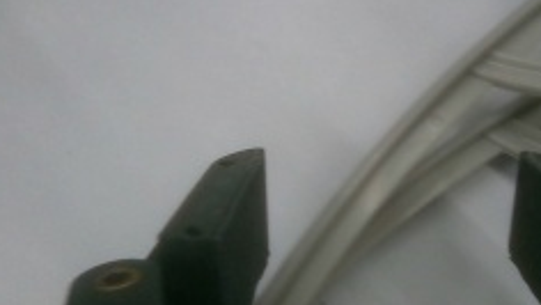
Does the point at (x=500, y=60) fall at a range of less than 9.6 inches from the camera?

yes

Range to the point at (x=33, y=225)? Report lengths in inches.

5.9

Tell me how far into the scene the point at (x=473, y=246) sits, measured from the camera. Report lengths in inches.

4.8

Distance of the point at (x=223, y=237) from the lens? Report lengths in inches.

2.9

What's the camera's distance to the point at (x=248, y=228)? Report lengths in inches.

3.4

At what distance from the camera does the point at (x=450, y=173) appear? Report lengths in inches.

5.1

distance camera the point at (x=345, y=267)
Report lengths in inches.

5.0

